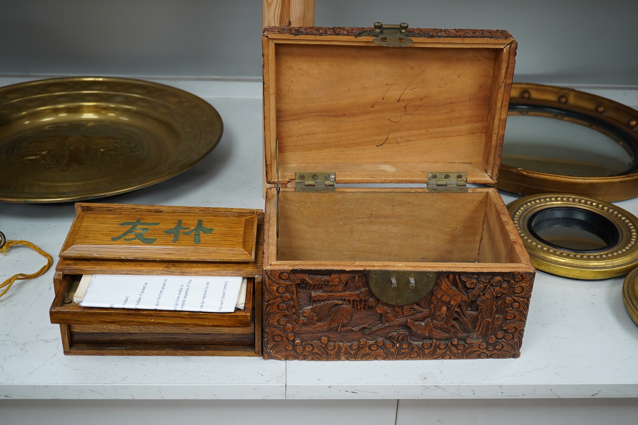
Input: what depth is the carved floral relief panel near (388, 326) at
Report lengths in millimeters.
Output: about 973 millimeters
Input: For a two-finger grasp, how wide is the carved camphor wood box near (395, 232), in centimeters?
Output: about 27.3 centimeters
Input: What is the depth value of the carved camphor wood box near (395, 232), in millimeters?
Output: about 1144 millimeters
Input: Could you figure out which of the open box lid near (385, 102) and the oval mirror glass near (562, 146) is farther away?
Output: the oval mirror glass
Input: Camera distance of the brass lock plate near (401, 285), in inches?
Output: about 37.1 inches
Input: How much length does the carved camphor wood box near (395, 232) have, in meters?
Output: about 0.393 meters
